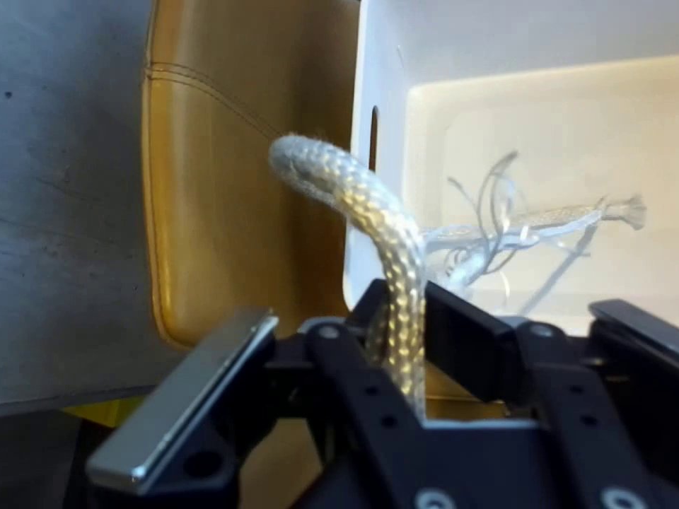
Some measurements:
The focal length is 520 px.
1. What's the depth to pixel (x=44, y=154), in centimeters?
It's about 45.4 cm away.
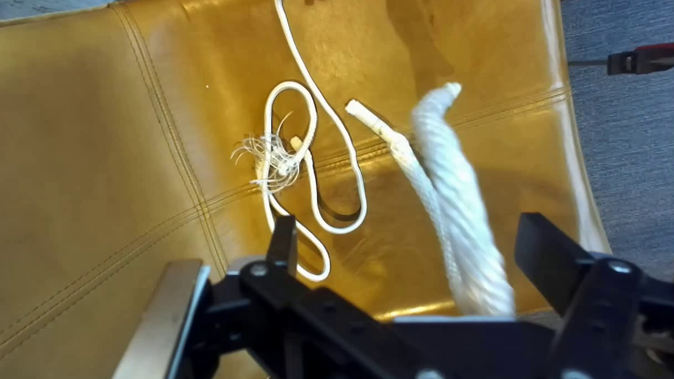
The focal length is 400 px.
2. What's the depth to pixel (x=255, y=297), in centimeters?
It's about 10.9 cm away.
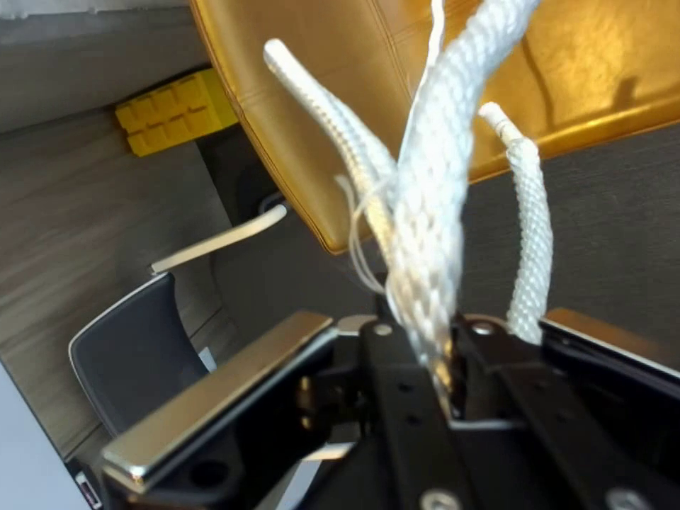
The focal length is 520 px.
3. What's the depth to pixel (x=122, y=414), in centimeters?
It's about 112.4 cm away.
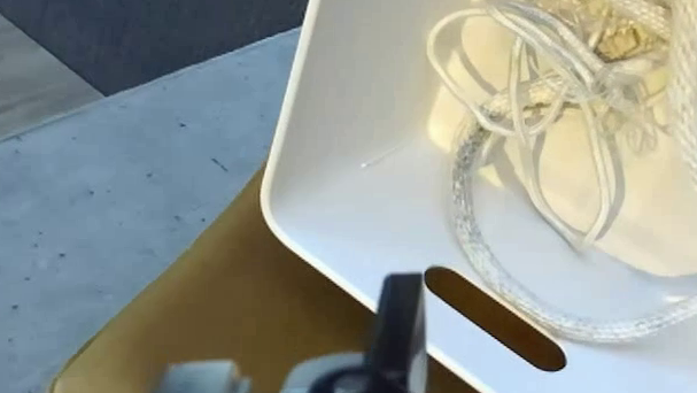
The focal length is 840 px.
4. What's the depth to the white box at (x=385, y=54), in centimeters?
It's about 51.0 cm away.
